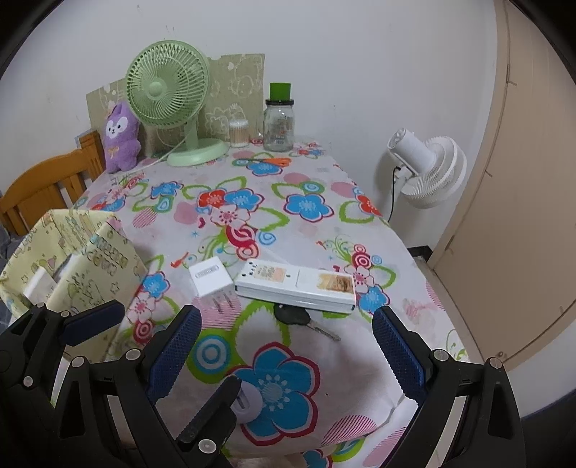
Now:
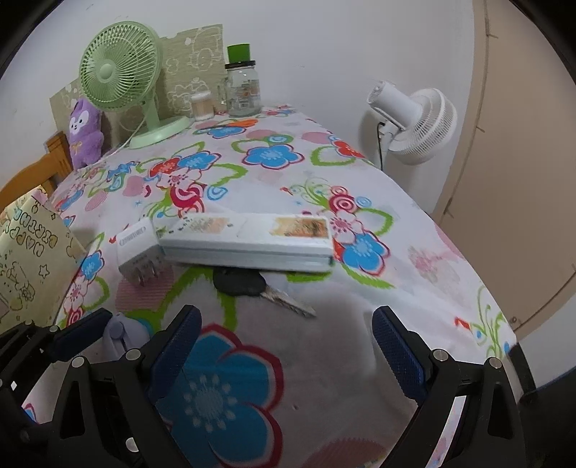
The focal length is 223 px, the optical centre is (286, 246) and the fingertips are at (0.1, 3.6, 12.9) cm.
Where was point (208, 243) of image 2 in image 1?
[273, 288]
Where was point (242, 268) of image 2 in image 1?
[293, 306]
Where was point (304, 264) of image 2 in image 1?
[336, 308]
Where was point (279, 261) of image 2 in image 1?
[320, 304]
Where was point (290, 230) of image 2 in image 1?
[329, 286]
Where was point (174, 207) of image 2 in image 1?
[232, 246]
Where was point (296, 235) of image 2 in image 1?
[333, 289]
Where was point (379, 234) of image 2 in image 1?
[384, 287]
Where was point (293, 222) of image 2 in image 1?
[331, 279]
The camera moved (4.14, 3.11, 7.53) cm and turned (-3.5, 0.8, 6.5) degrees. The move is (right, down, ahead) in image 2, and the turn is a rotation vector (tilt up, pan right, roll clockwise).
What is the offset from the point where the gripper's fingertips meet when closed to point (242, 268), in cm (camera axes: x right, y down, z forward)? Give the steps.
Same point in image 1: (293, 306)
Lens distortion: small
Corrected for the turn = (293, 306) rotated by (3.5, -0.8, -6.5) degrees = (296, 291)
Parallax in x = 296 − 242 = 54 px
Pixels from centre = 296 − 286 = 10 px
Depth = (focal length × move right − pixels from centre × move ahead) / parallax = (223 × 4.14 − 10 × 7.53) / 54 = (923.22 − 75.3) / 54 = 847.92 / 54 = 15.7 cm
Right of the camera = (x − centre x) × depth / focal length = (242 − 286) × 15.7 / 223 = -3.1 cm
Down from the camera = (y − centre y) × depth / focal length = (268 − 246) × 15.7 / 223 = 1.5 cm
Offset = (right, down, depth) − fingertips = (-3.1, 1.5, 15.7) − (0.1, 3.6, 12.9) = (-3.2, -2.1, 2.8) cm
If I closed now, would that point be between the fingertips? no
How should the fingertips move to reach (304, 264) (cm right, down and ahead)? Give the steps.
Same point in image 1: (336, 308)
Lens distortion: too large to triangulate
Depth ≈ 14.1 cm
Right of the camera = (x − centre x) × depth / focal length = (304 − 286) × 14.1 / 223 = 1.1 cm
Down from the camera = (y − centre y) × depth / focal length = (264 − 246) × 14.1 / 223 = 1.1 cm
Offset = (right, down, depth) − fingertips = (1.1, 1.1, 14.1) − (0.1, 3.6, 12.9) = (1.0, -2.5, 1.2) cm
If I closed now, would that point be between the fingertips? no
